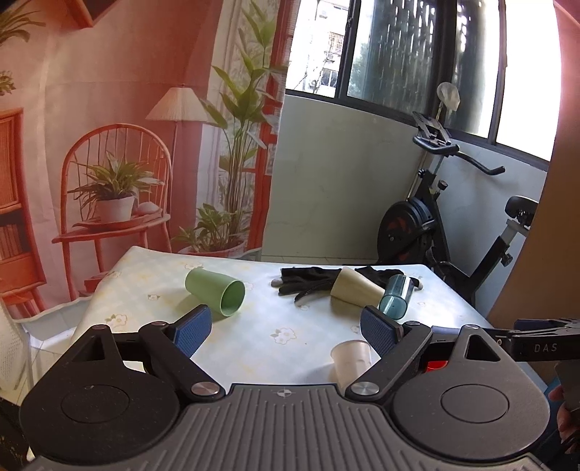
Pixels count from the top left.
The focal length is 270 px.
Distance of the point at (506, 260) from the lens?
0.78 meters.
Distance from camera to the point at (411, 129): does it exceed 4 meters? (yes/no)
No.
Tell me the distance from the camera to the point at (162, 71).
0.68 meters.
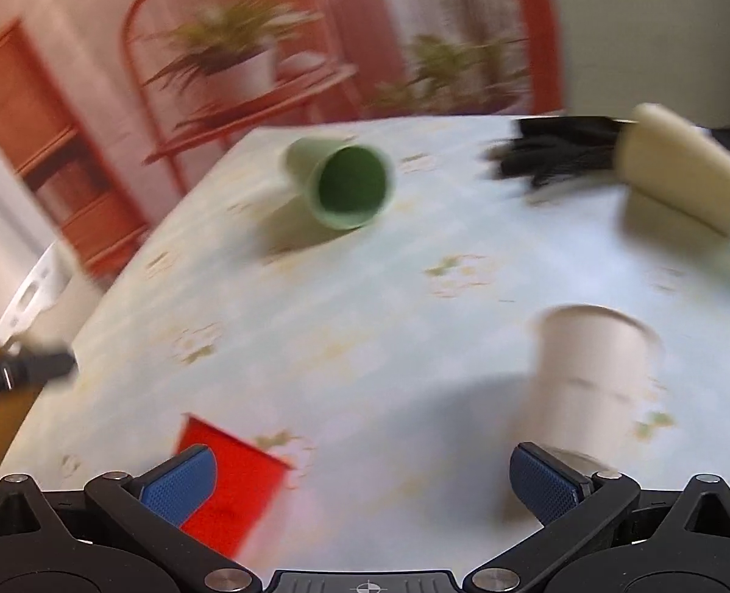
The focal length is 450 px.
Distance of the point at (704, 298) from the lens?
0.24 meters.
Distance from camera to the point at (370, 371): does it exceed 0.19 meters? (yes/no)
Yes.
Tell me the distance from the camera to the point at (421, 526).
0.20 meters.
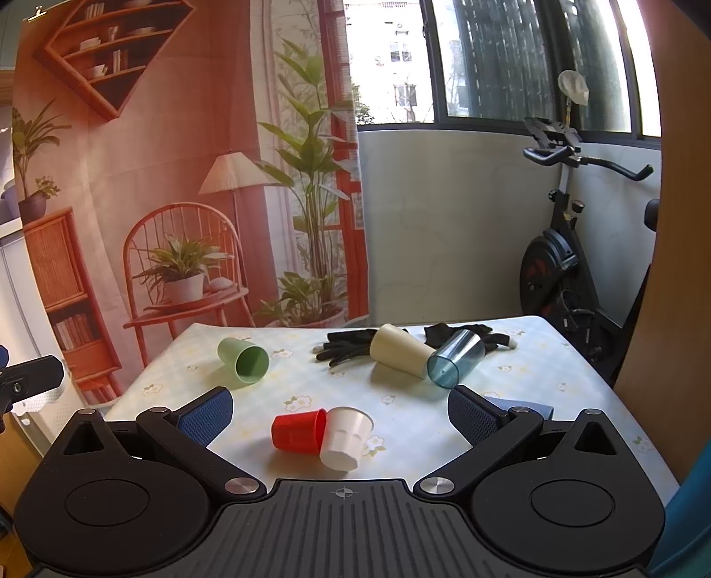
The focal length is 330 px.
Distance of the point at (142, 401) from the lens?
0.53 meters.
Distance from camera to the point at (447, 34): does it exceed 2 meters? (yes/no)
No.
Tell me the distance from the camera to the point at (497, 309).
1.65 meters.
